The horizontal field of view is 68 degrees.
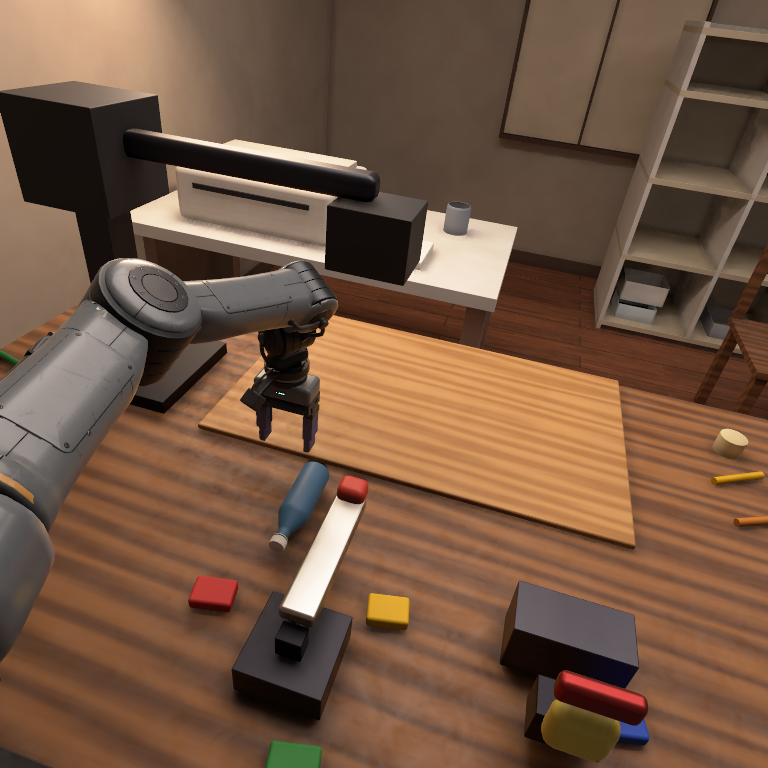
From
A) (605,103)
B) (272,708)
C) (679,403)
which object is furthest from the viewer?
(605,103)

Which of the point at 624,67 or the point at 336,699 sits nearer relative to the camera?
the point at 336,699

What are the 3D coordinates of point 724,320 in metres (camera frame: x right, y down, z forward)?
(2.086, -0.389, 3.450)

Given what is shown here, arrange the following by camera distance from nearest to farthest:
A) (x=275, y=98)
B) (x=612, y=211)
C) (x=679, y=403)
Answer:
(x=679, y=403), (x=275, y=98), (x=612, y=211)

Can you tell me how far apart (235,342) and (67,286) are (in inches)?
39.04

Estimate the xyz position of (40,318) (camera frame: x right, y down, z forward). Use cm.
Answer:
(-117.3, -22.4, 192.3)

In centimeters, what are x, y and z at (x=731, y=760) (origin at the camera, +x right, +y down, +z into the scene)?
(44.3, 48.0, 71.8)

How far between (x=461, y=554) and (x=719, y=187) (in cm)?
275.7

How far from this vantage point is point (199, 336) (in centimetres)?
59.0

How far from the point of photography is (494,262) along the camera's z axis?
83.42 inches

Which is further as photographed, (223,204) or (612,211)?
(612,211)

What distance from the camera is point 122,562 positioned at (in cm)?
86.6

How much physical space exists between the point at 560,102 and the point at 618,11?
51.7cm

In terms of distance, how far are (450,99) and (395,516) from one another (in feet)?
11.171

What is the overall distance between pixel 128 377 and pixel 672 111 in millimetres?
3053

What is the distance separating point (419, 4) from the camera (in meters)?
3.428

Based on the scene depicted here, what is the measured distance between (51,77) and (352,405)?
1.473 m

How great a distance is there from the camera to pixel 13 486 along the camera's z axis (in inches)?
12.65

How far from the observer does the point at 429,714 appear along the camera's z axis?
0.728 metres

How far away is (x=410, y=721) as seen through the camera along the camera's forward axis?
718 mm

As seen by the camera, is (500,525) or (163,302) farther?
(500,525)

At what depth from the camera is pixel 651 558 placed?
97.5 centimetres

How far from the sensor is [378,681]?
29.76 inches
